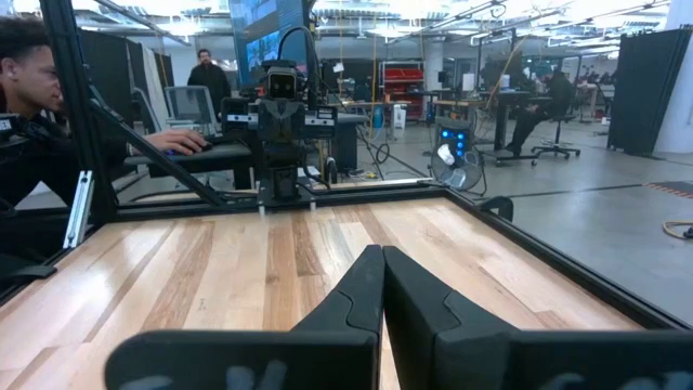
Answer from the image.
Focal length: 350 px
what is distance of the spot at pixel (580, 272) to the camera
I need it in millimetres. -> around 469 millimetres
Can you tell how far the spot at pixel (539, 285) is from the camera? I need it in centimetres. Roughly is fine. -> around 47 centimetres
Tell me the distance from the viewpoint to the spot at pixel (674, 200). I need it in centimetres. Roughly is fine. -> around 343 centimetres
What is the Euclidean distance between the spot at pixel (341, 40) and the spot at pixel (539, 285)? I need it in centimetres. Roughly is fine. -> around 444 centimetres
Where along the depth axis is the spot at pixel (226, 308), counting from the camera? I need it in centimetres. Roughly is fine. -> around 43 centimetres
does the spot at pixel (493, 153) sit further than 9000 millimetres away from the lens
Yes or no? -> no
